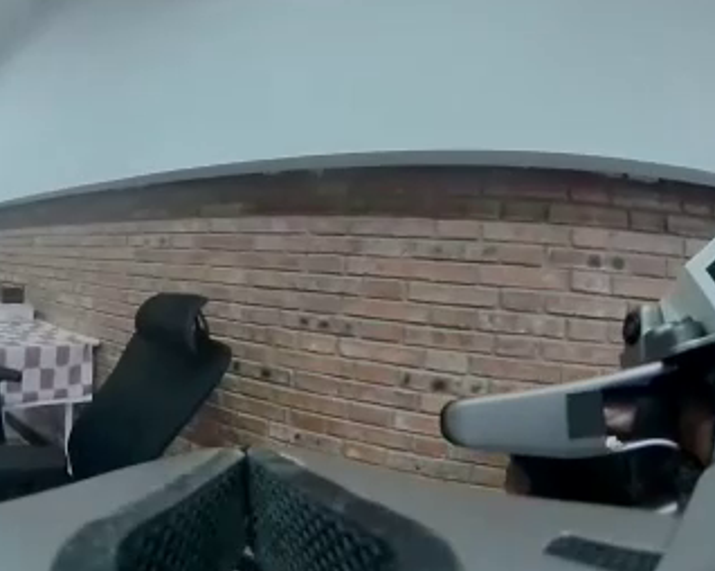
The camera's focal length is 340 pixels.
Of pixel (529,387) and pixel (93,205), which is a longer way from the camera? pixel (93,205)
Is the camera closer to pixel (19,437) than to the brick wall at pixel (417,297)? (yes/no) no
Would you say pixel (374,23) or pixel (189,207) is farther from the camera? pixel (189,207)
What's the length of the vector from pixel (189,207) to pixel (19,437)? 175.6 cm
Pixel (111,5) and pixel (268,124): which is further from the camera? pixel (111,5)
